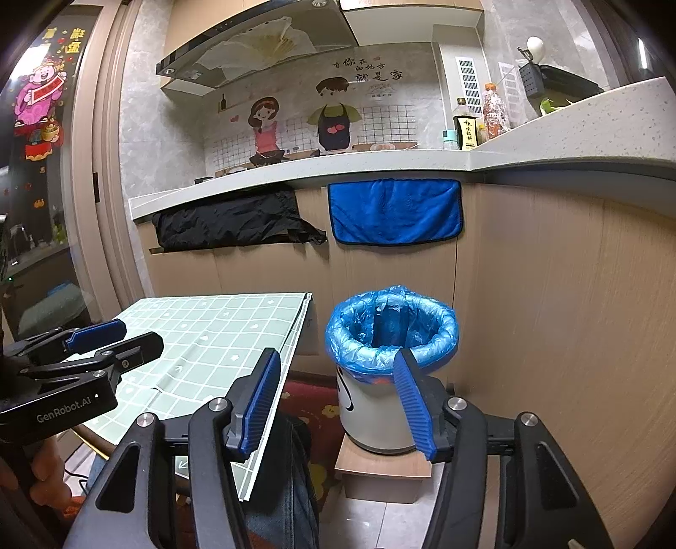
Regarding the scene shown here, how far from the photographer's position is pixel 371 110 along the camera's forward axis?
39.53 inches

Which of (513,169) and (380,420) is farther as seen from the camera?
(380,420)

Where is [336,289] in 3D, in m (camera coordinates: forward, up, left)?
(0.771, -0.009, 0.001)

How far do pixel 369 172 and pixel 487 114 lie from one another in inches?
18.62

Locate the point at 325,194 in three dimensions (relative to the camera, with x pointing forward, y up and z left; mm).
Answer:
(671, 246, 28)

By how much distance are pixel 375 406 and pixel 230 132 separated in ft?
4.918

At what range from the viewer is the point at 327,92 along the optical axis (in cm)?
101.1

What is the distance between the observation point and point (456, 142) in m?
0.728

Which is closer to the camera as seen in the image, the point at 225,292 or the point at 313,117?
the point at 225,292

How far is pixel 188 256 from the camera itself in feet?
2.934

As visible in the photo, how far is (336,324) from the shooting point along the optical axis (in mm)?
471

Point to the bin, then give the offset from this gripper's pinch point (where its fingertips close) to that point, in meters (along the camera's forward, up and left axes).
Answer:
(390, 325), offset (0.433, -0.050, -0.118)

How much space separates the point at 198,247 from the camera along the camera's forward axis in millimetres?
860

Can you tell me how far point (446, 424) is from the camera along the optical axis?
7.1 cm

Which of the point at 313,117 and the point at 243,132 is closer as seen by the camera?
the point at 313,117

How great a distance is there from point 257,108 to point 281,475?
1.517 m

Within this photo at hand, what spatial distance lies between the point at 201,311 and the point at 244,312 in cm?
13.1

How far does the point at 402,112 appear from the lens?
3.183 ft
